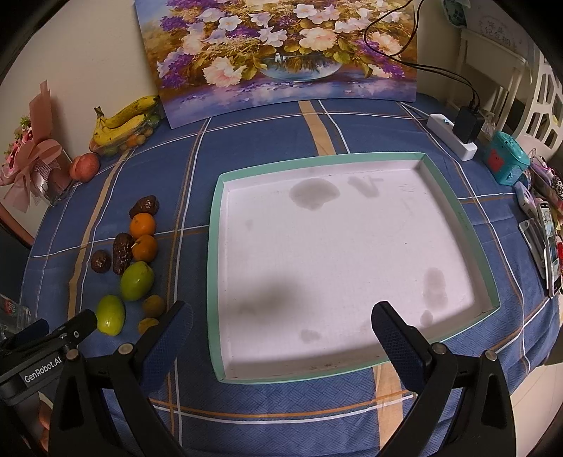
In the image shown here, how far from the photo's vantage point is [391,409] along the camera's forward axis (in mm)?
134

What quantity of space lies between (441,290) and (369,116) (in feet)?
1.109

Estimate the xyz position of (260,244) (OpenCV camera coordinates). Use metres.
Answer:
(-0.021, 0.003, 0.235)

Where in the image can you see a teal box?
(505,162)

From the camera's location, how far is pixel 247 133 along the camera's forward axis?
34.2 cm

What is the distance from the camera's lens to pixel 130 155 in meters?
0.386

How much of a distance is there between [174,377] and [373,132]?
1.473ft

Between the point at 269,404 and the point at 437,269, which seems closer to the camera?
the point at 269,404

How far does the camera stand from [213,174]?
0.301 m

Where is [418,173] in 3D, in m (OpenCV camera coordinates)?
(0.205, -0.102, 0.262)

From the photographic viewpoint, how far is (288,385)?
162 millimetres

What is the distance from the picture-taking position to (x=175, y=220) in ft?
0.882

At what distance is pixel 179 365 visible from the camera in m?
0.178

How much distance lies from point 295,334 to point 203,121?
45.0cm

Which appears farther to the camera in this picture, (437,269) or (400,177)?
(400,177)

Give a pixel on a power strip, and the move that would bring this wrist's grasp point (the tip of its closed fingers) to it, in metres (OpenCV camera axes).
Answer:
[452, 141], offset (0.327, -0.228, 0.150)

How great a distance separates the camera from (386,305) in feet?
0.297

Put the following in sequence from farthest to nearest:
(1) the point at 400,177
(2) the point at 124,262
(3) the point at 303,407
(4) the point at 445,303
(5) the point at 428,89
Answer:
(5) the point at 428,89 → (1) the point at 400,177 → (2) the point at 124,262 → (4) the point at 445,303 → (3) the point at 303,407

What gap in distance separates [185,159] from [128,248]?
183 millimetres
